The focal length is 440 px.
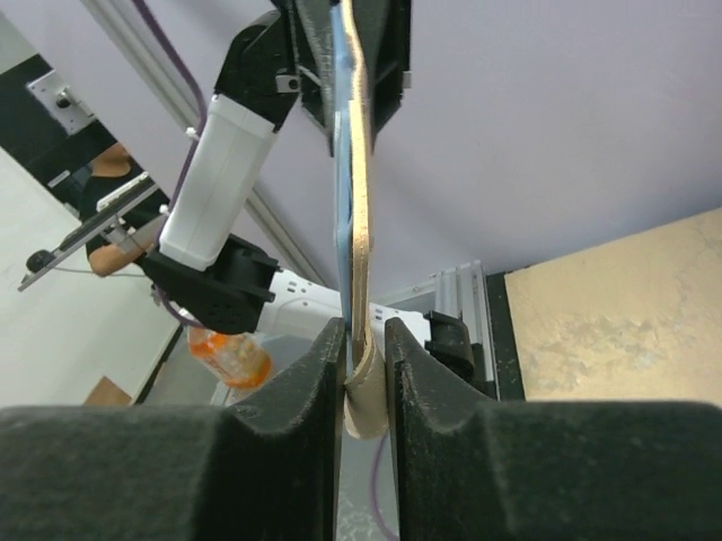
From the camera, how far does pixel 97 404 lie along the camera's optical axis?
2504 millimetres

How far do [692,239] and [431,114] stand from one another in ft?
1.362

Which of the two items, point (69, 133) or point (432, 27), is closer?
point (432, 27)

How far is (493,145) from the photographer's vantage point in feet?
2.174

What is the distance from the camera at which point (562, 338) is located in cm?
61.9

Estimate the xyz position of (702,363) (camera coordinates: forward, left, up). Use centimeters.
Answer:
(50.0, -38.1, -9.9)

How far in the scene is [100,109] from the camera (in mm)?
909

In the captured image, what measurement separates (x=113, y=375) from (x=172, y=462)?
120.51 inches

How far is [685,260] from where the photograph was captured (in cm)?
60.7

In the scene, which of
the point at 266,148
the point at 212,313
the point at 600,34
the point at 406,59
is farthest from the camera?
the point at 600,34

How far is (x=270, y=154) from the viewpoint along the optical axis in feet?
2.370

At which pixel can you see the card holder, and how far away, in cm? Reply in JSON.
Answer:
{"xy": [359, 225], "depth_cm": 11.4}

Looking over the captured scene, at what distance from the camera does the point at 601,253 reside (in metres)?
0.694

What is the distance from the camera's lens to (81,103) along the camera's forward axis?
98.0 centimetres

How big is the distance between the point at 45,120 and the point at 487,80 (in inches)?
37.33

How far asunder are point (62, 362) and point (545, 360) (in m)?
2.651

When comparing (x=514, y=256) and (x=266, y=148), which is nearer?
(x=266, y=148)

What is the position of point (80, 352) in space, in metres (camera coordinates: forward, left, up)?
(2.500, 1.642, -0.432)
